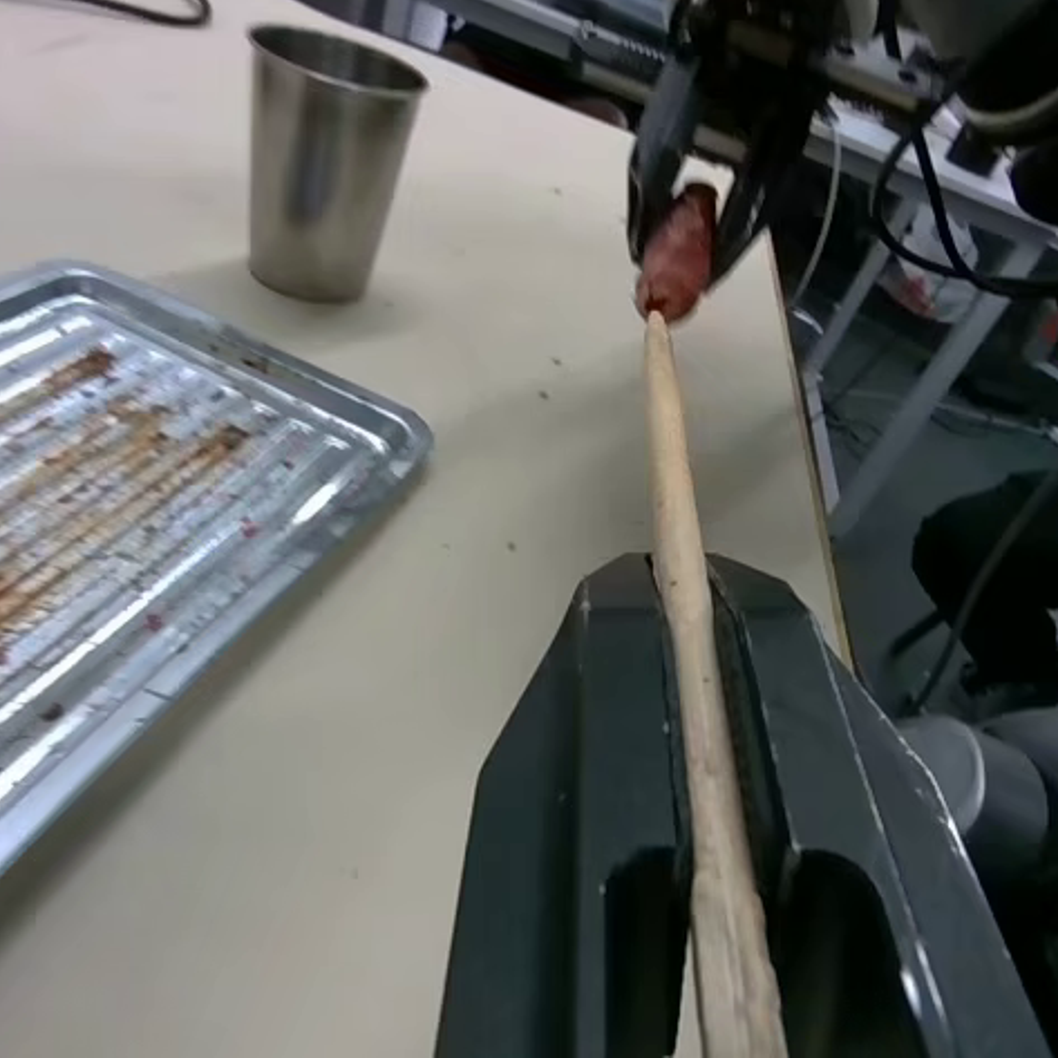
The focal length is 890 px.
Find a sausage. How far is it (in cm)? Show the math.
Location: (676, 276)
Edge pixels: (648, 245), (709, 258)
Apparent size = √((709 - 648)² + (258 - 245)²) = 62 px
Actual size ≈ 1.8 cm
Distance from the camera = focal length · actual size / apparent size = 890 · 1.8 / 62 = 25.8 cm
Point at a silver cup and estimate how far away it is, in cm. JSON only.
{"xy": [332, 106], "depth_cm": 29.9}
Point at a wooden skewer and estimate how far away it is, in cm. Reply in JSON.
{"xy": [739, 1007], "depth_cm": 5.8}
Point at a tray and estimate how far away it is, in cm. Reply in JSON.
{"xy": [124, 475], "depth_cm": 22.8}
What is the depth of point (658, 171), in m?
0.27
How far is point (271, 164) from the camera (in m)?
0.31
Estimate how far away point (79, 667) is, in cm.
17.8
